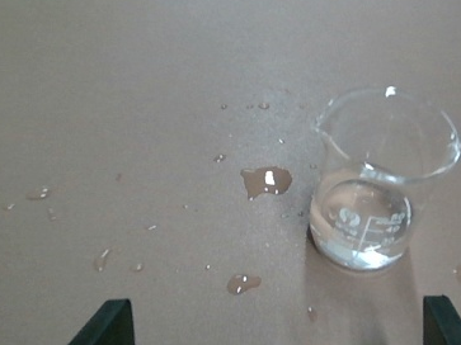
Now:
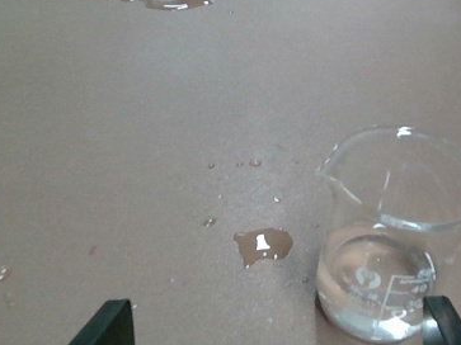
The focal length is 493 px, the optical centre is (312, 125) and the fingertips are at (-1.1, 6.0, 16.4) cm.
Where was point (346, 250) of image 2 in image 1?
[337, 191]
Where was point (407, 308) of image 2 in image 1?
[381, 243]
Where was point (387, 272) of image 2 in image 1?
[368, 212]
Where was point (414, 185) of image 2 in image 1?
[396, 141]
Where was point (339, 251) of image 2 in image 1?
[331, 191]
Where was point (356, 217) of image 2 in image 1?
[345, 165]
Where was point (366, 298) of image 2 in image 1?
[347, 233]
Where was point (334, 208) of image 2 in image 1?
[327, 156]
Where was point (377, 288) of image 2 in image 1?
[357, 226]
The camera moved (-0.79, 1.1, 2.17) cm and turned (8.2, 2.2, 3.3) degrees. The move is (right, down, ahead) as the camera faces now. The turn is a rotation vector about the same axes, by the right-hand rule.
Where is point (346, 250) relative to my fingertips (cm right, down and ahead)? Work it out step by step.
In image 1: (337, 191)
Lens distortion: small
Without the rotation = (337, 191) rotated by (-8.2, -2.2, -3.3) degrees = (324, 263)
Parallax in x = 324 − 346 = -22 px
Pixels from centre = 324 − 312 = 12 px
Depth = (focal length × move right − pixels from centre × move ahead) / parallax = (493 × (-0.79) − 12 × 2.17) / (-22) = (-389.47 − 26.04) / (-22) = -415.51 / (-22) = 18.9 cm
Right of the camera = (x − centre x) × depth / focal length = (346 − 312) × 18.9 / 493 = 1.3 cm
Down from the camera = (y − centre y) × depth / focal length = (250 − 125) × 18.9 / 493 = 4.8 cm
From the fingertips = (right, down, depth) − fingertips = (1.3, 4.8, 18.9) − (-1.1, 6.0, 16.4) = (2.4, -1.2, 2.5) cm
Would closing now pinch that exact spot? no
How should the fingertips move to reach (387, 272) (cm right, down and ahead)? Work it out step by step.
In image 1: (368, 212)
Lens distortion: small
Without the rotation = (368, 212) rotated by (-8.2, -2.2, -3.3) degrees = (358, 284)
Parallax in x = 358 − 387 = -29 px
Pixels from centre = 358 − 312 = 46 px
Depth = (focal length × move right − pixels from centre × move ahead) / parallax = (493 × (-0.79) − 46 × 2.17) / (-29) = (-389.47 − 99.82) / (-29) = -489.29 / (-29) = 16.9 cm
Right of the camera = (x − centre x) × depth / focal length = (387 − 312) × 16.9 / 493 = 2.6 cm
Down from the camera = (y − centre y) × depth / focal length = (272 − 125) × 16.9 / 493 = 5.0 cm
From the fingertips = (right, down, depth) − fingertips = (2.6, 5.0, 16.9) − (-1.1, 6.0, 16.4) = (3.7, -1.0, 0.5) cm
Would closing now pinch that exact spot? maybe
